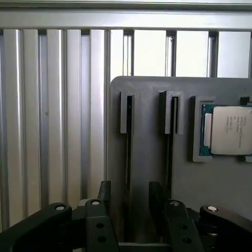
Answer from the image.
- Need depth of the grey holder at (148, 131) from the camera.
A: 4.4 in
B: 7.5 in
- B
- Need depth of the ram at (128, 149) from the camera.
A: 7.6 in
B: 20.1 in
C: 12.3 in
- A
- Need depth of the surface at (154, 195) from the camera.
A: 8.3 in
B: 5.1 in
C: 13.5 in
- B
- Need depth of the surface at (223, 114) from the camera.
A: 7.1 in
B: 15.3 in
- A
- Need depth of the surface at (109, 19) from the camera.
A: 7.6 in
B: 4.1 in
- A
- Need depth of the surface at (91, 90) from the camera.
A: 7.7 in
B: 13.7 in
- A
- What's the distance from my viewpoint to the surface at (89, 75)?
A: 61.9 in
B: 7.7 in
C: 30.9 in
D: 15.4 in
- B
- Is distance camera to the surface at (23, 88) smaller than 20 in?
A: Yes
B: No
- A
